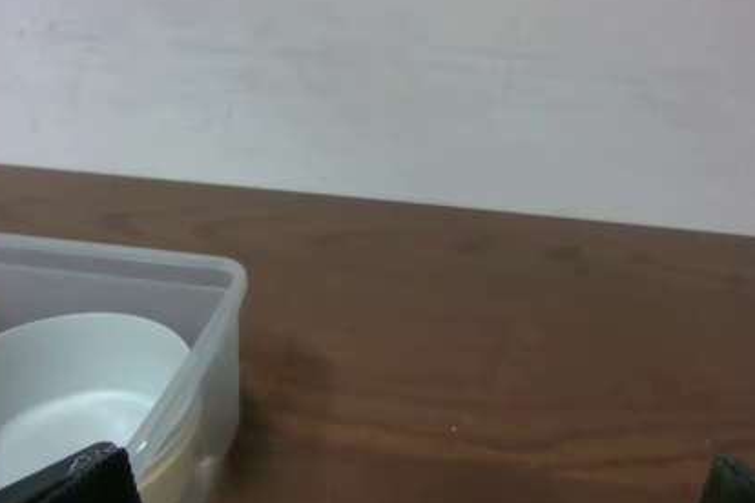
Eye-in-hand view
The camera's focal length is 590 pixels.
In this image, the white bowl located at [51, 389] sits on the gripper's left.
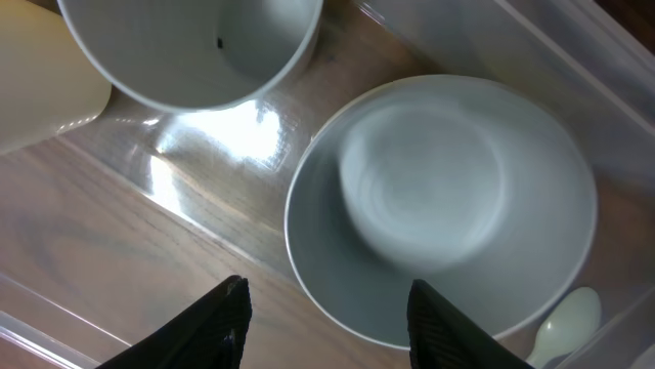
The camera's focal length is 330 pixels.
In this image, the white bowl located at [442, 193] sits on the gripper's right.
